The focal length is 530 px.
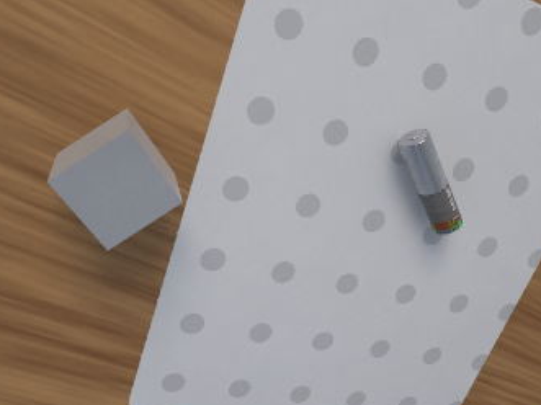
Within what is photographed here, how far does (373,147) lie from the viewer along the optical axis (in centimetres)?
30.3

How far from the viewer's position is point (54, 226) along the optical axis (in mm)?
275

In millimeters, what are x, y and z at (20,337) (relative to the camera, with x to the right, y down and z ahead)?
(-139, 75, 293)

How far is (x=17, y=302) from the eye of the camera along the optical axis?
285 millimetres

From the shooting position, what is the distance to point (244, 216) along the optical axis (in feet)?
0.982

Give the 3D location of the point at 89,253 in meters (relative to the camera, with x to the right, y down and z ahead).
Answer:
(-0.098, 0.028, 0.285)

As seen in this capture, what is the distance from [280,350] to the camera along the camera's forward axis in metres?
0.342

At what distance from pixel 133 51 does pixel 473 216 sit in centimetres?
22.8

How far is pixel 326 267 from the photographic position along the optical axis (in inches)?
12.84

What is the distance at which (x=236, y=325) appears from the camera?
1.070 feet

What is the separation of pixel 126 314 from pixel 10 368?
0.072m

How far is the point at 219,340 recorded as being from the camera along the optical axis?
0.327m

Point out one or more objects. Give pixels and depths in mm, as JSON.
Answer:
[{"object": "battery", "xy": [430, 180], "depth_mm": 300}, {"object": "cube", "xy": [115, 180], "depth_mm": 232}]
